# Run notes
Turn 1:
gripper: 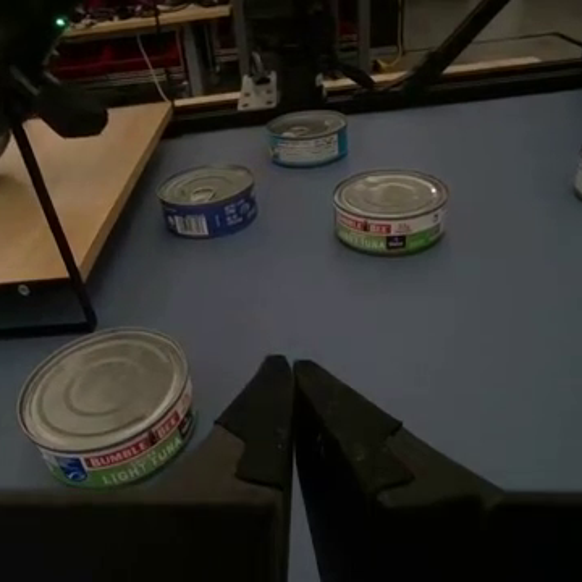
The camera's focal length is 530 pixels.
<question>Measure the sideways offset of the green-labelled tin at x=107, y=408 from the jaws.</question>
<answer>The arm's lateral step to align the jaws with the green-labelled tin at x=107, y=408 is 0.078 m to the left.</answer>
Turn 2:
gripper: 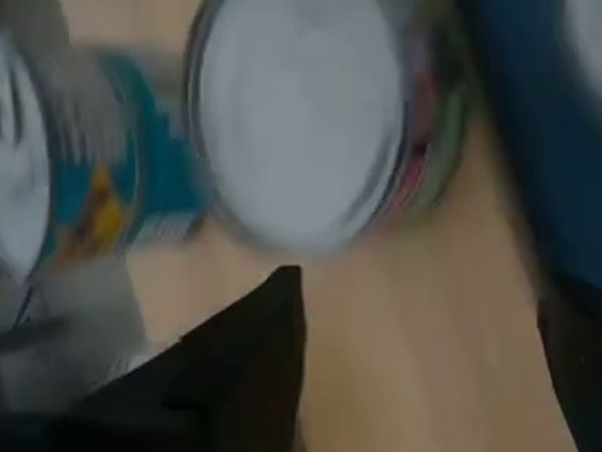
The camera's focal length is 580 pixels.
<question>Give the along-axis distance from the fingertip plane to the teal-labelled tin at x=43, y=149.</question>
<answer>The axial distance from the jaws to the teal-labelled tin at x=43, y=149 is 0.069 m.</answer>
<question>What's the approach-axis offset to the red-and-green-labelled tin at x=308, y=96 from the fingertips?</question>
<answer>Along the gripper's pointing direction, the red-and-green-labelled tin at x=308, y=96 lies ahead of the fingertips by 0.048 m.</answer>
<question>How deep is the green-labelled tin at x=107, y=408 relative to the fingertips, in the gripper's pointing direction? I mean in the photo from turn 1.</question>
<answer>Along the tool axis, the green-labelled tin at x=107, y=408 sits beyond the tool tip by 0.119 m.</answer>
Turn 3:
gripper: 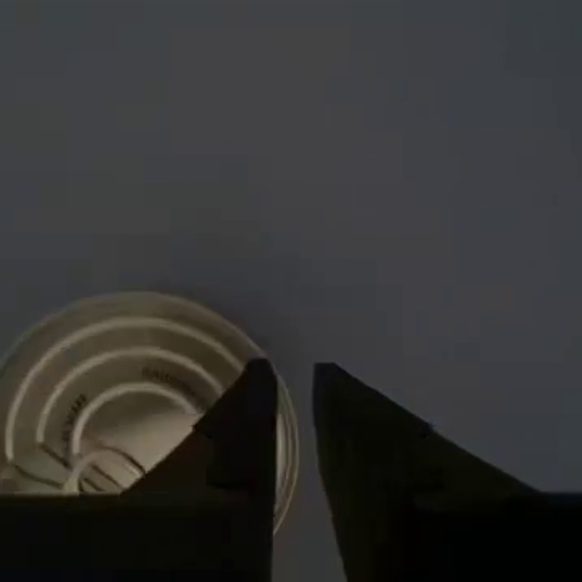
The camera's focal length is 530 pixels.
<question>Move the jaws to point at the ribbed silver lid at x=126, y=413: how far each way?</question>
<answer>For the TCP to aim directly at the ribbed silver lid at x=126, y=413, the required in-plane correction is 0.043 m to the left and 0.022 m down.</answer>
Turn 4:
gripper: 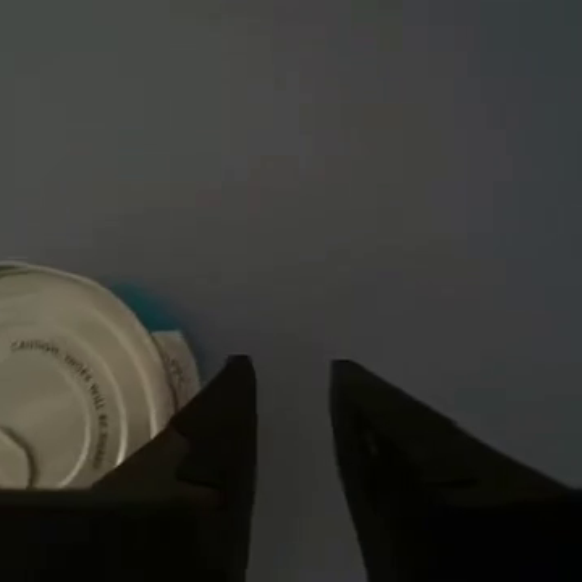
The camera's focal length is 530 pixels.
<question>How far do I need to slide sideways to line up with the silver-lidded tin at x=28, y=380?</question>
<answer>The horizontal offset in the image from the tool tip to the silver-lidded tin at x=28, y=380 is 0.059 m to the left.</answer>
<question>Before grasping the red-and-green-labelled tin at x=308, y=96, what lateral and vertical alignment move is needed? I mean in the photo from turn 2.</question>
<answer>To aim the arm at the red-and-green-labelled tin at x=308, y=96, jog it 0.029 m to the left and 0.030 m up.</answer>
